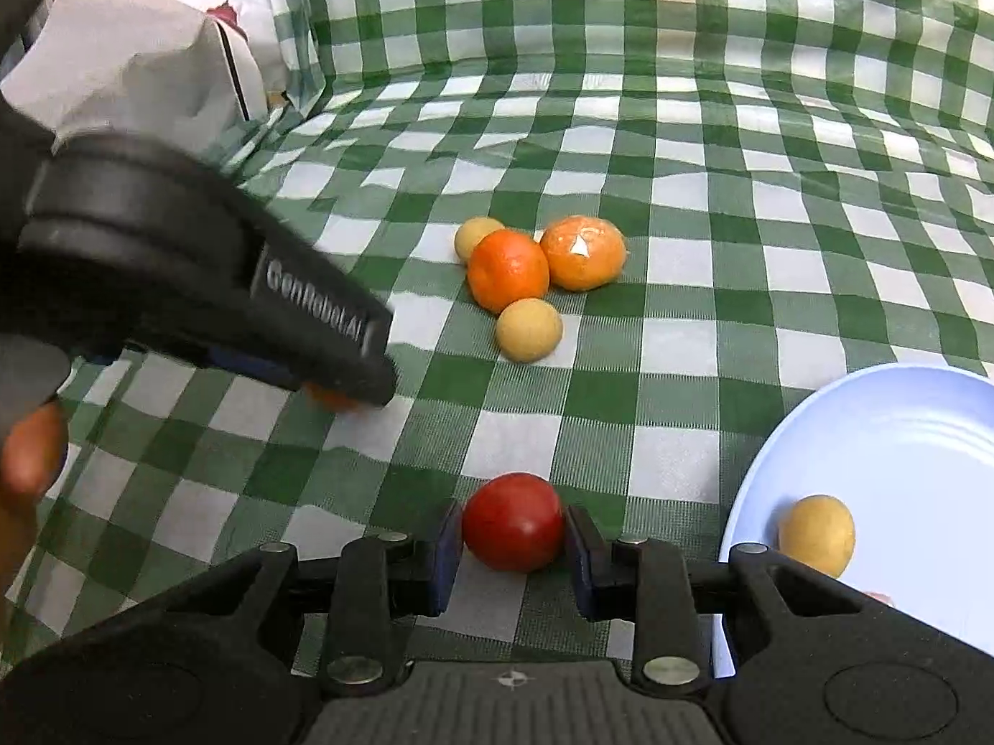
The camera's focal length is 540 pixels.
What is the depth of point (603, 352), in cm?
22.8
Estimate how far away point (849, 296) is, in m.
0.227
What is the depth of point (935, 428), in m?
0.169
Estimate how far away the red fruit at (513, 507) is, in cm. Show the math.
Actual span ≈ 2.7 cm
Opposite edges: (513, 472), (513, 572)
Span in pixels = 572 - 472 = 100 px
Depth = focal length × actual span / span in pixels = 540 × 2.7 / 100 = 14.6 cm
